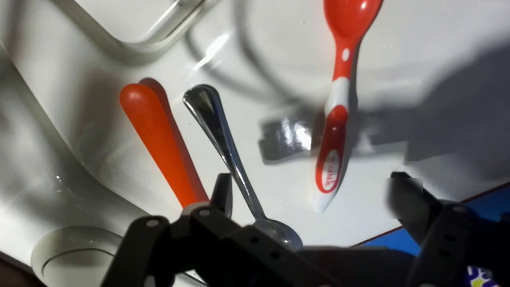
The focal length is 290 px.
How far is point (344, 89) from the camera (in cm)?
16.2
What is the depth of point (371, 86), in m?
0.163
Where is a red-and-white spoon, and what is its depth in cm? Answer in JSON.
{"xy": [338, 95], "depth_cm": 16.5}
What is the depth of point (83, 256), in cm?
25.4
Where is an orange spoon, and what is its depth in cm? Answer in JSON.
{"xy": [163, 145], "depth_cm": 18.7}
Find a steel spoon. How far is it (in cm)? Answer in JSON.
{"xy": [236, 167], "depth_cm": 20.3}
